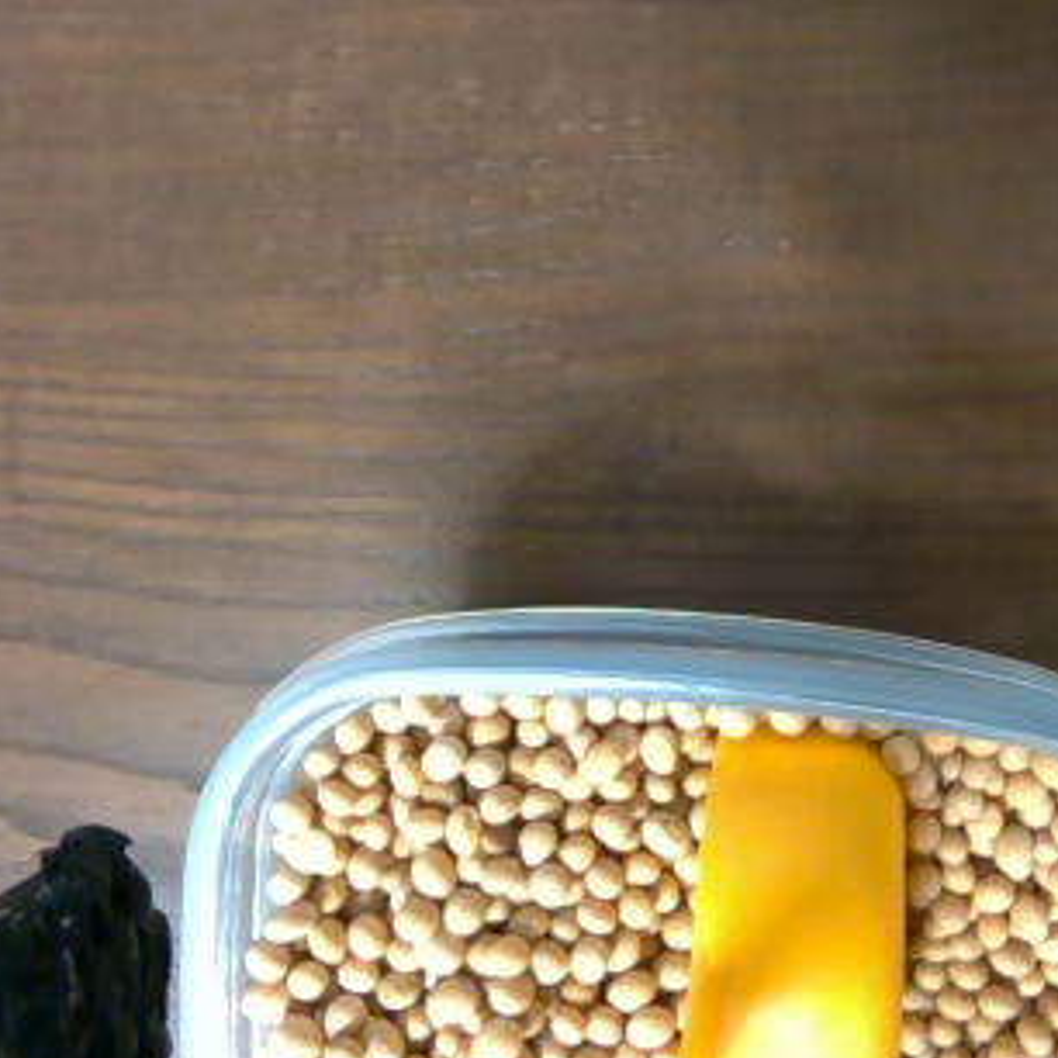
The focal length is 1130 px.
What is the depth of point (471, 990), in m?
0.177
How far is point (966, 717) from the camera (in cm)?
16.0
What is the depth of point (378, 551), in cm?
24.0
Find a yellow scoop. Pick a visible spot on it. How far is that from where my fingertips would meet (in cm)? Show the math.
Where the fingertips would meet: at (679, 914), depth ≈ 9.5 cm
Yellow scoop: at (786, 1056), depth ≈ 16.1 cm
Forward = object depth - fingertip depth = 16.1 - 9.5 = 6.6 cm
Right of the fingertips ≈ 1.5 cm
Down from the fingertips ≈ 4.5 cm
Total distance = √(forward² + right² + down²) = √(6.6² + 1.5² + 4.5²) = 8.1 cm
